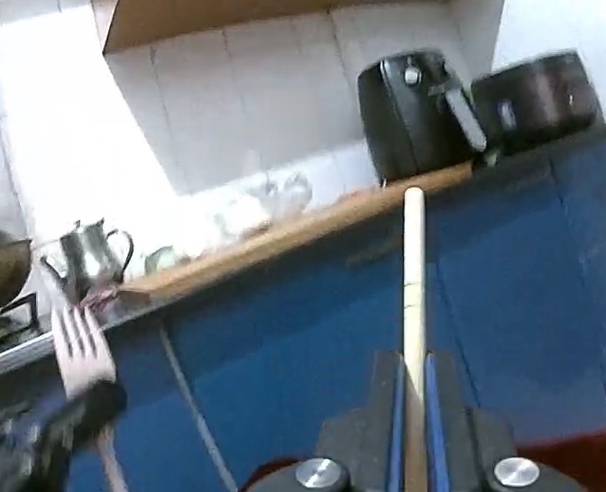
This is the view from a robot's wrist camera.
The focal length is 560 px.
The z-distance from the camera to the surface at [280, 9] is 1.32 meters.
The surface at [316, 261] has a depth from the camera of 0.83 meters.
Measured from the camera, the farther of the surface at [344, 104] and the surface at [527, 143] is the surface at [344, 104].
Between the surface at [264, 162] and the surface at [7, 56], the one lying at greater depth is the surface at [264, 162].
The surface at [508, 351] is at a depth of 1.00 meters.
